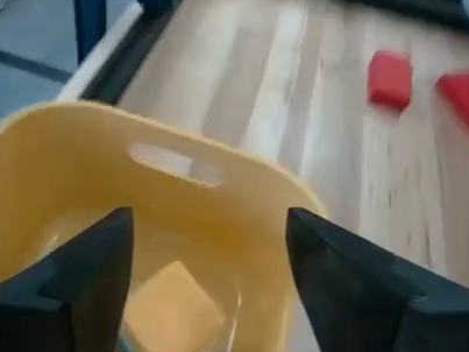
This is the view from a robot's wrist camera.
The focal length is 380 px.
The straight-line distance between the gripper tips and the small yellow block located at (172, 312) is 6.4 cm.
To be in line with the yellow bin located at (56, 169), the fingertips should slide 7.1 cm left.
Only counting the approach direction, the yellow bin located at (56, 169) is forward of the fingertip plane by 7.7 cm.
